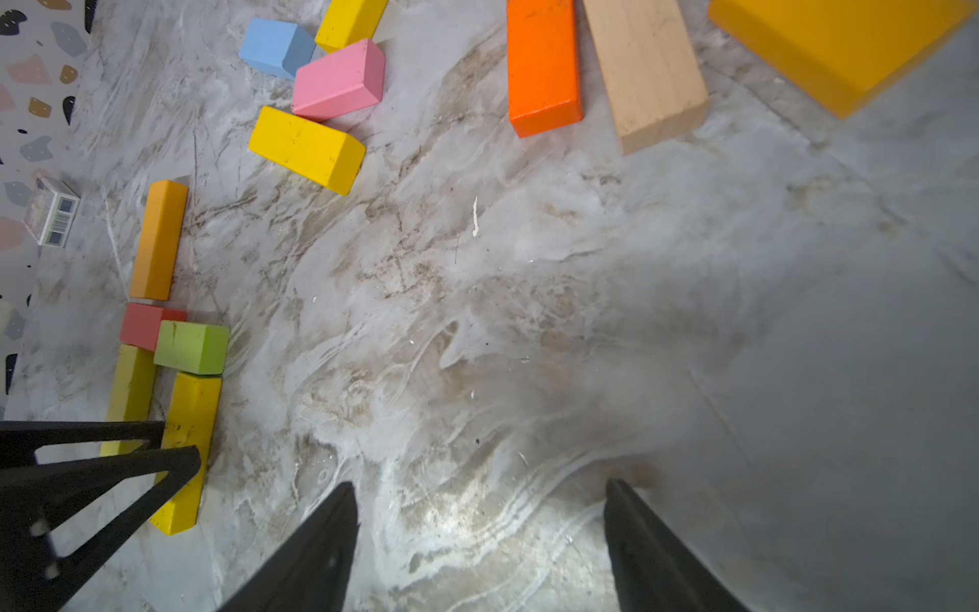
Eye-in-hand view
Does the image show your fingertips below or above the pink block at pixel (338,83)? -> below
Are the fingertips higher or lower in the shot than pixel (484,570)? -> higher
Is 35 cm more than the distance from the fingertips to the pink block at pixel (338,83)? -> yes
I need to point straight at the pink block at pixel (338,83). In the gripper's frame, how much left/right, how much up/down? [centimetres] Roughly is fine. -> left 8; up 11
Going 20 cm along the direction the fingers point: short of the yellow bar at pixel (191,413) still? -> no
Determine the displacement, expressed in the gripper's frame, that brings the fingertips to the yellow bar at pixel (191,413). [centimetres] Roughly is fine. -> left 19; down 7; forward 10
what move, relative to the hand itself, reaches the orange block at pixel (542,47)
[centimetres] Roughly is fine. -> right 2; up 11; forward 11
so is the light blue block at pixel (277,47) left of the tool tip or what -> yes
